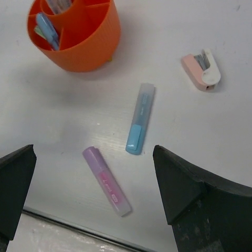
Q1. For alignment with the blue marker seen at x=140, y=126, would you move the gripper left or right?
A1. Right

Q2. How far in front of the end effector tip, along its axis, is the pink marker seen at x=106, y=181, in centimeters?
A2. 6.0 centimeters

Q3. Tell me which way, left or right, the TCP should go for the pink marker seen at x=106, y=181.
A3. Right

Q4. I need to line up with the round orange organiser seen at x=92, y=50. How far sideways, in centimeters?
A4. Left 1.1 centimeters

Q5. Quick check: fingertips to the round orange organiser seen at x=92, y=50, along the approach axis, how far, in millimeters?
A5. 213 millimeters

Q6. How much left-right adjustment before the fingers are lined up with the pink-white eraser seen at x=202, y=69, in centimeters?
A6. Right 15.5 centimeters

